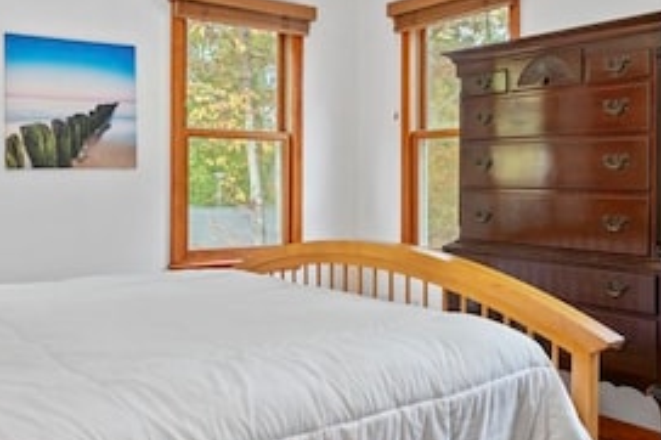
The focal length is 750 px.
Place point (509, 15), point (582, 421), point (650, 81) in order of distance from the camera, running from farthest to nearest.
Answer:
point (509, 15), point (650, 81), point (582, 421)

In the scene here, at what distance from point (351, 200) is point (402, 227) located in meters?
0.52

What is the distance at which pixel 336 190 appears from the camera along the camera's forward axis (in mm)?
4782

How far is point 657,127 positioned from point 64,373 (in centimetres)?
209

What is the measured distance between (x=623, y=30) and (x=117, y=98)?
2.47 m

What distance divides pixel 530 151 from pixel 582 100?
0.31m

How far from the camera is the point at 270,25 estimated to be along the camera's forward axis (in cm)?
436

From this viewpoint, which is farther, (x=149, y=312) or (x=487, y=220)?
(x=487, y=220)

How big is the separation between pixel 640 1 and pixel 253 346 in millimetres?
2526

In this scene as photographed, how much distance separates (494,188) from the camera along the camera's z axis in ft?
10.5

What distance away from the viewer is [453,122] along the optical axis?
4214 mm

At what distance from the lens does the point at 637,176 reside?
2637 millimetres

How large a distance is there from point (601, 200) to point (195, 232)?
2.29m

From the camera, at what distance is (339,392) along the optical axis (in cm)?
146

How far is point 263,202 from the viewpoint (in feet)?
14.8

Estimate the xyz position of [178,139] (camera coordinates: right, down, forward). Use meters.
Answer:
(-0.83, -0.44, 4.07)

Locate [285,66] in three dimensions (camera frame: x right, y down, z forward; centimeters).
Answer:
(-28, -95, 455)

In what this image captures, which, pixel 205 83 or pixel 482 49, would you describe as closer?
pixel 482 49

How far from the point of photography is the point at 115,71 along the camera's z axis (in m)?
3.83

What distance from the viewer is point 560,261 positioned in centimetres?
289

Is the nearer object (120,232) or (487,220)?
(487,220)

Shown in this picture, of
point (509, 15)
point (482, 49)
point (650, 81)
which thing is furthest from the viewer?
point (509, 15)

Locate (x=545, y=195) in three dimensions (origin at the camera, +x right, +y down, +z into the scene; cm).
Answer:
(85, -10, 298)
